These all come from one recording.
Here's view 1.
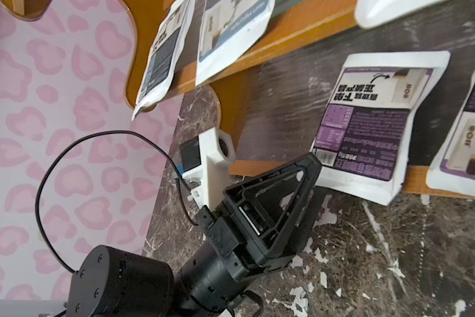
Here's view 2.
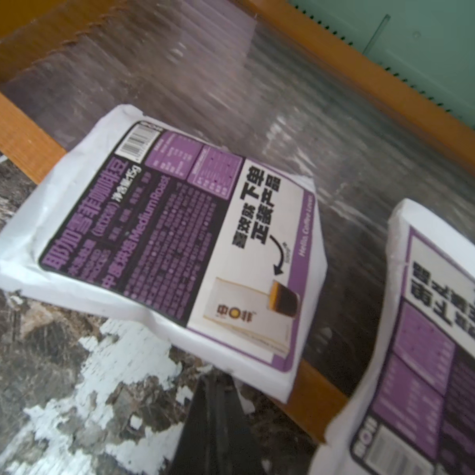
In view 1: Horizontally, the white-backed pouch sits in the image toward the right.
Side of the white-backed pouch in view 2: left.
